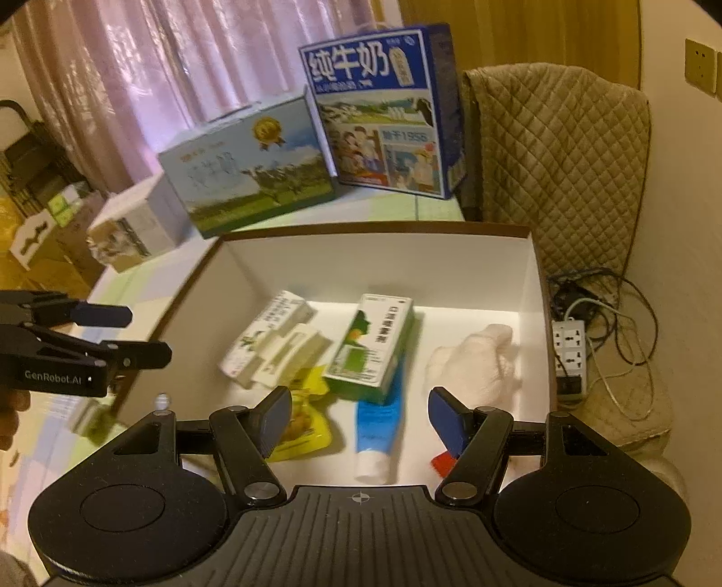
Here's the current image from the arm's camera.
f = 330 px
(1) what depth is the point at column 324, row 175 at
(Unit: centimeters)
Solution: 54.4 cm
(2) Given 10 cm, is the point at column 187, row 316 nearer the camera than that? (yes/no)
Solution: no
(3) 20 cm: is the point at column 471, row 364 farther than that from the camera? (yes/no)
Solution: yes
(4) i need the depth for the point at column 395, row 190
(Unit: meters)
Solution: 0.555 m
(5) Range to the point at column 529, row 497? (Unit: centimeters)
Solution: 5.1 cm
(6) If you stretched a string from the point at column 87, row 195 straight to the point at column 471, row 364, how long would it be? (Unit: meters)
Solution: 1.667 m
